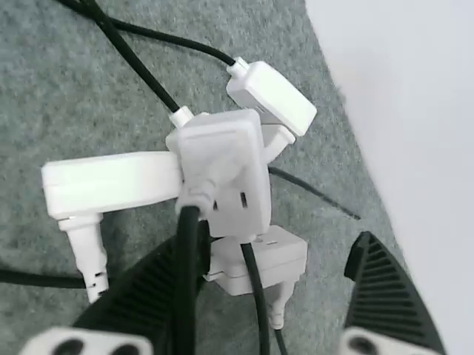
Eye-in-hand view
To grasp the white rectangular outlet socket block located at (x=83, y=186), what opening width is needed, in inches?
0.8 in

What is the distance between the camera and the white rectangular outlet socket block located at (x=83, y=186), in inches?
4.7 in

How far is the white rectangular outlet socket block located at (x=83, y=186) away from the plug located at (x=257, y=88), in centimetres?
10.1 cm

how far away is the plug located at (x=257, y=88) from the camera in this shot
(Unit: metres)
0.178 m

